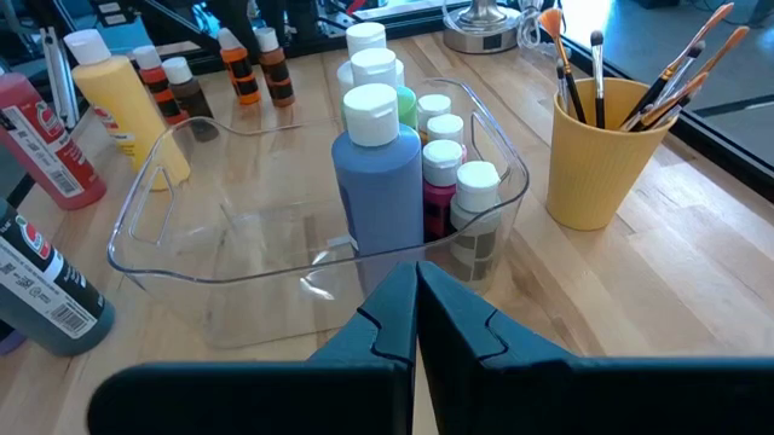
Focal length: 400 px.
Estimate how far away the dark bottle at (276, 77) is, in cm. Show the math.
Real size ≈ 10.0 cm
Edges: (264, 28), (283, 105)
Apparent size = √((283 − 264)² + (105 − 28)²) = 79 px
Distance = focal length × real size / apparent size = 400 × 10.0 / 79 = 50.6 cm
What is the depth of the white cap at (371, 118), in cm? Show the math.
Real size ≈ 3.2 cm
Edges: (369, 83), (373, 145)
Apparent size = √((373 − 369)² + (145 − 83)²) = 62 px
Distance = focal length × real size / apparent size = 400 × 3.2 / 62 = 20.6 cm
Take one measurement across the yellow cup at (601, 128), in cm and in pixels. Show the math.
Real size ≈ 11.9 cm
Edges: (549, 210), (632, 81)
Apparent size = √((632 − 549)² + (210 − 81)²) = 153 px
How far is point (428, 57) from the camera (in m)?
0.62
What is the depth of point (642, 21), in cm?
262.7
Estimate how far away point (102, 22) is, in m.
0.57
